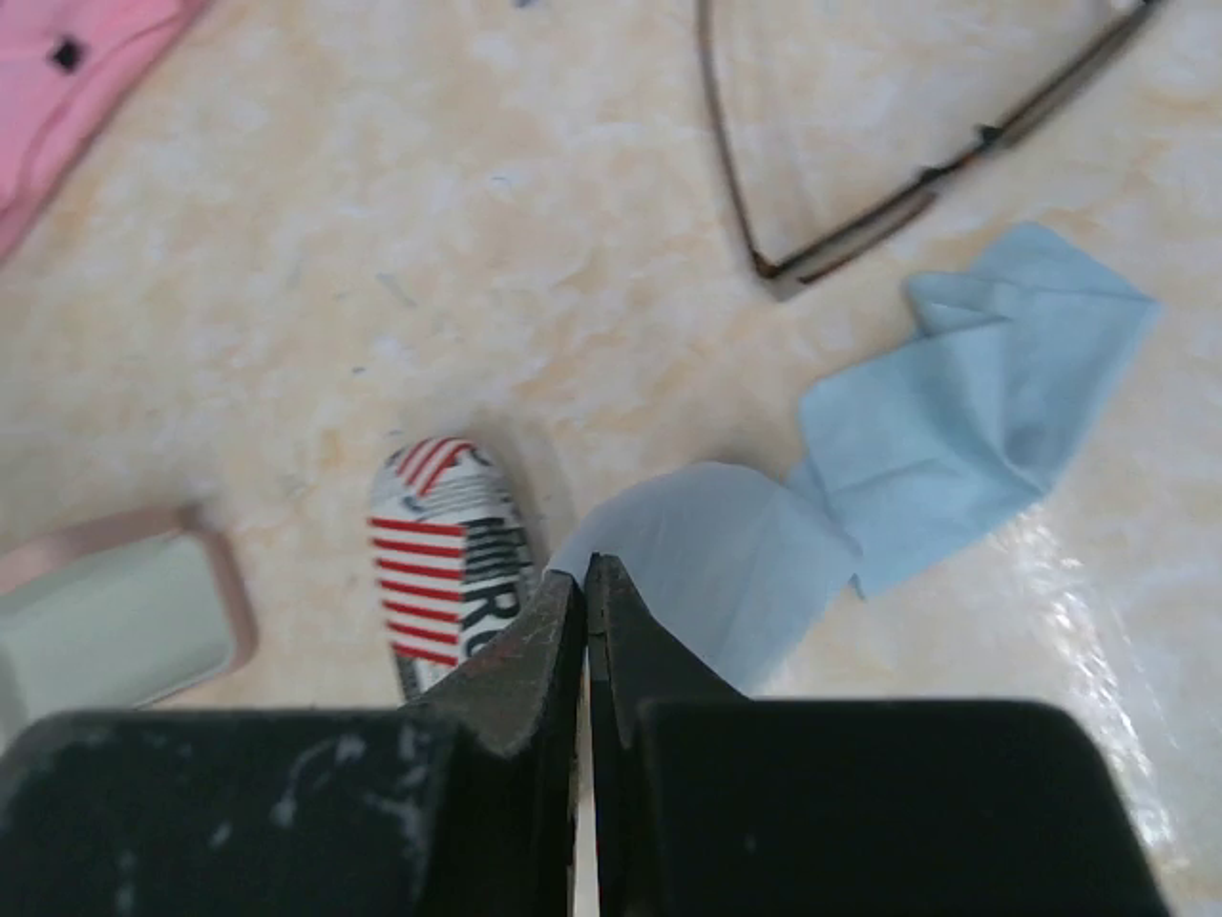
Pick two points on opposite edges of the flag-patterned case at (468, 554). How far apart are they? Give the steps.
Real size ≈ 6.1 cm
Endpoints: (376, 579), (528, 538)
Size in the image = √((528 − 376)² + (579 − 538)²) = 157 px
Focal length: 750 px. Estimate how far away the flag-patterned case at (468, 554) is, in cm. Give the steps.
Distance = focal length × real size / size in the image = 750 × 6.1 / 157 = 29.1 cm
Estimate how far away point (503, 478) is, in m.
0.293
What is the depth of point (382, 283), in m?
0.330
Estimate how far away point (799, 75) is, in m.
0.278
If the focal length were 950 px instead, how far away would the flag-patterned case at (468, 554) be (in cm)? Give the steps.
Distance = focal length × real size / size in the image = 950 × 6.1 / 157 = 36.9 cm
